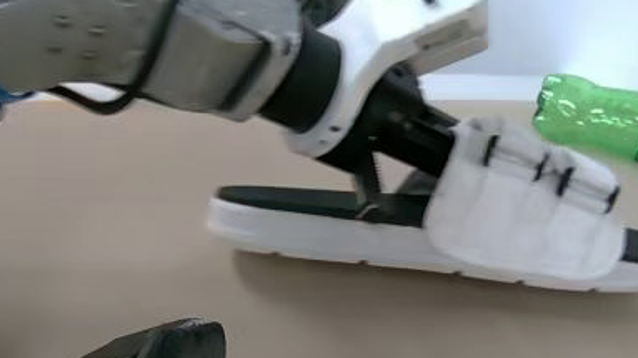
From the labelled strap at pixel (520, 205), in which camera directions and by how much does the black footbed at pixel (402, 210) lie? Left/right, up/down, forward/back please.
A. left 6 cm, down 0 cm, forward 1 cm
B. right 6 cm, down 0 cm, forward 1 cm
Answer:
A.
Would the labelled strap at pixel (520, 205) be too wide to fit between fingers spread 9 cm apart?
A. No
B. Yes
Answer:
A.
